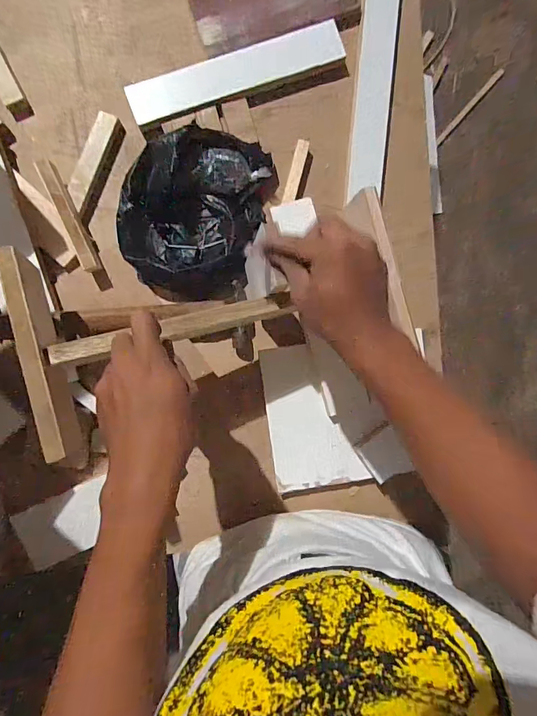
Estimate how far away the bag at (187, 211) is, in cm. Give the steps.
Endpoints: (194, 122), (194, 301)
Real span ≈ 23.7 cm
Span in the image = 301 - 122 = 179 px
Focal length ≈ 400 px
Depth = focal length · real span / span in the image = 400 · 23.7 / 179 = 53.0 cm
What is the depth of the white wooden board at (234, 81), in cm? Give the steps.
Endpoints: (131, 110), (341, 40)
Real span ≈ 29.6 cm
Span in the image = √((341 - 131)² + (110 - 40)²) = 221 px
Depth = focal length · real span / span in the image = 400 · 29.6 / 221 = 53.6 cm
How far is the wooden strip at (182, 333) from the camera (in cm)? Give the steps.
Endpoints: (48, 359), (290, 303)
Real span ≈ 25.8 cm
Span in the image = √((290 - 48)² + (359 - 303)²) = 248 px
Depth = focal length · real span / span in the image = 400 · 25.8 / 248 = 41.6 cm
